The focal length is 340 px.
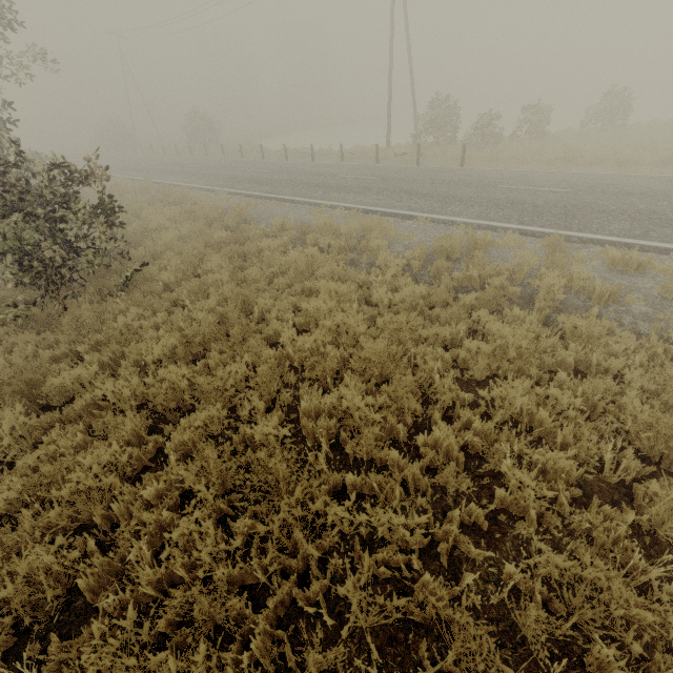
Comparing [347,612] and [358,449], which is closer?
[347,612]

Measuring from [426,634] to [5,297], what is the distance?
33.0 ft

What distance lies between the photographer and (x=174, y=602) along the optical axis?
9.27 ft

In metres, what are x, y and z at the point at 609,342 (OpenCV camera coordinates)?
(3.93, 0.08, 4.84)

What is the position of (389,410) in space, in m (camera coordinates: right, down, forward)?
(0.69, 0.97, 4.39)

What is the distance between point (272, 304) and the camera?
21.4 ft

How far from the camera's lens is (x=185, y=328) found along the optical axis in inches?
250

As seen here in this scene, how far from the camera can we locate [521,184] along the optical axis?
11.9 meters

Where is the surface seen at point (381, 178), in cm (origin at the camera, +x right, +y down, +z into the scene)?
(196, -694, 1475)

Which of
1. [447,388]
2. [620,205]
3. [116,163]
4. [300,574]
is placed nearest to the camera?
[300,574]

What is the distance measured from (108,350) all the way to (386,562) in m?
5.45

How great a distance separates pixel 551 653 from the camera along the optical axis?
8.31 feet

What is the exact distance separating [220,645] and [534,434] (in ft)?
12.4

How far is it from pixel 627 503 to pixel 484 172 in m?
14.1

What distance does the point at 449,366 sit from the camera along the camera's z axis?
5148 mm

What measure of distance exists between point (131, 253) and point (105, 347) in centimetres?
454

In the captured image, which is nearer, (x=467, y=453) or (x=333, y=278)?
(x=467, y=453)

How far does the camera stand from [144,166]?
2589cm

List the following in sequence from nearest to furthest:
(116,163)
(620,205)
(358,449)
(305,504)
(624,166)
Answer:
(305,504), (358,449), (620,205), (624,166), (116,163)

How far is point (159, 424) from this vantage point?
4.76 metres

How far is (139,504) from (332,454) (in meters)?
2.13

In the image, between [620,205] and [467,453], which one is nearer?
[467,453]

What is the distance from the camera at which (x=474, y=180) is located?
1298 cm
